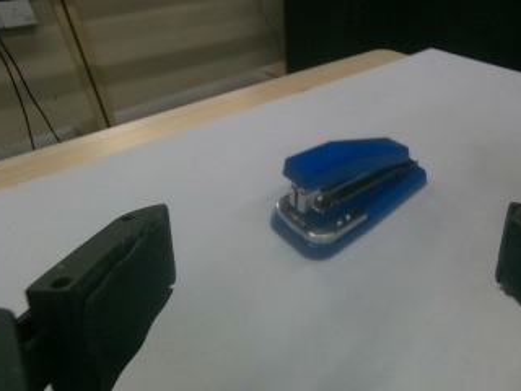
How long is the blue stapler at (354, 176) physically? Use mm. Format: JSON
=> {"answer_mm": 112}
